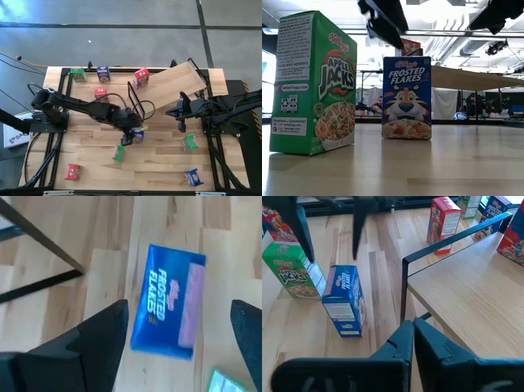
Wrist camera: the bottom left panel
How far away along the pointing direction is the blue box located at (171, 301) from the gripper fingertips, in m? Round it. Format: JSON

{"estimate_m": 0.03}

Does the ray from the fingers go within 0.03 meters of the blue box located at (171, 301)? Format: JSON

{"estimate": true}

